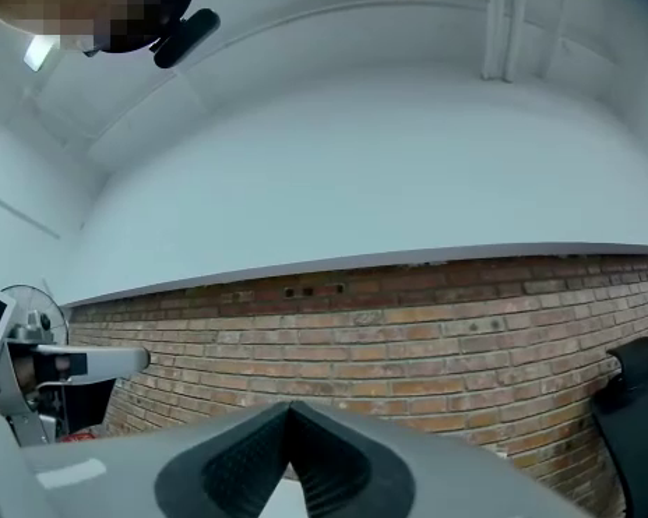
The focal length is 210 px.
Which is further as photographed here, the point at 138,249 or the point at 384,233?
the point at 138,249

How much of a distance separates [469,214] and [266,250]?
0.731 metres

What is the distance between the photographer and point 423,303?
0.706 metres

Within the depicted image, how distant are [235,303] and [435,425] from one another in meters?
0.876

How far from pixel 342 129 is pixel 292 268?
2.568ft

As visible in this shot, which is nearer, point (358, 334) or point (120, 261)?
point (358, 334)

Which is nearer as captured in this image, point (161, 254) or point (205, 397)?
point (205, 397)

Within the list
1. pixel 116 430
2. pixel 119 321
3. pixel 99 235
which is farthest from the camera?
pixel 99 235

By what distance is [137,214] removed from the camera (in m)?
1.164

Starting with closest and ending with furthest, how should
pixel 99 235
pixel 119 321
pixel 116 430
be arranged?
pixel 116 430, pixel 119 321, pixel 99 235

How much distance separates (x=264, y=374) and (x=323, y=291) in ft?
1.267

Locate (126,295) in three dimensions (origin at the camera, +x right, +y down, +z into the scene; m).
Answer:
(-1.132, 0.167, 0.893)

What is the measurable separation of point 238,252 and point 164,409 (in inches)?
32.55

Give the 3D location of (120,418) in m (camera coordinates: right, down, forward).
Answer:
(-1.114, 0.849, 0.628)

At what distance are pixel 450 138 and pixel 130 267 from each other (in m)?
1.779

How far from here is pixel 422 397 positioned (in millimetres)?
561

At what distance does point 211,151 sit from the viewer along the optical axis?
1.246m

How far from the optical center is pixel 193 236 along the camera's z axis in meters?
0.892

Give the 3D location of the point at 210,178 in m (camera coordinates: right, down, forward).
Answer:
(-0.628, -0.485, 1.088)

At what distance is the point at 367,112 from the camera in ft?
3.540

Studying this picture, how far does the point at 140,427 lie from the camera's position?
0.598 meters

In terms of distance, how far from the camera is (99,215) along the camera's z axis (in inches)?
57.05

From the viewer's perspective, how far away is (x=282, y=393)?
2.075ft
